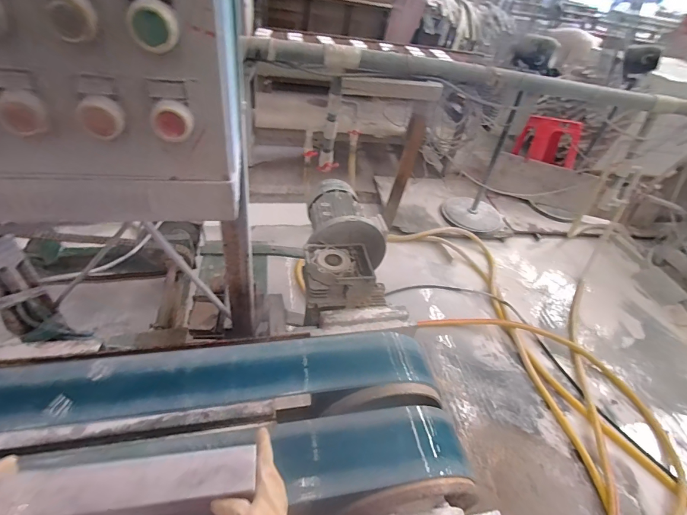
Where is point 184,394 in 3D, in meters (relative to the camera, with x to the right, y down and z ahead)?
(-0.270, 0.232, 0.607)

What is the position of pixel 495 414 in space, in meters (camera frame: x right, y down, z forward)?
(0.627, 0.647, 1.474)

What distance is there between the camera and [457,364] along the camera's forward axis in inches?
65.53

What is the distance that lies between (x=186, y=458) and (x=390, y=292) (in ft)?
5.673

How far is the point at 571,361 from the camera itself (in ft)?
5.683

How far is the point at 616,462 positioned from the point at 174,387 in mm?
1641

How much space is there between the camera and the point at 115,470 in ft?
1.385

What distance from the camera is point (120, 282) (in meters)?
1.561

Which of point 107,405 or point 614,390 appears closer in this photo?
point 107,405

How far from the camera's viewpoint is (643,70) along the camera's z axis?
210.2 centimetres

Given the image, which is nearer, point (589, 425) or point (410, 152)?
point (589, 425)

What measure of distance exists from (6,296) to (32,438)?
23.7 cm

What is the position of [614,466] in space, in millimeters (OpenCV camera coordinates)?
(1012, 780, 1334)

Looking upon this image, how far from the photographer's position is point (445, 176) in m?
2.741

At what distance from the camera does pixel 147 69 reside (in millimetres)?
270

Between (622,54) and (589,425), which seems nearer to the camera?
(589,425)

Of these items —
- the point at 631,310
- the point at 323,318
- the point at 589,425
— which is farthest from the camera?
the point at 631,310

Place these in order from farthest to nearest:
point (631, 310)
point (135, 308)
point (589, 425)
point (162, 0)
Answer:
point (631, 310) > point (135, 308) > point (589, 425) > point (162, 0)

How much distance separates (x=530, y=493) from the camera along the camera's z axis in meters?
1.246

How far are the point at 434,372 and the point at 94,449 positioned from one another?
1.383 metres

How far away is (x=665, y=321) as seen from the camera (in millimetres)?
1926

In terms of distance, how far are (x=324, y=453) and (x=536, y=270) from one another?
2.452 m

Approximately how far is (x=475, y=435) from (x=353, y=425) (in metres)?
1.077
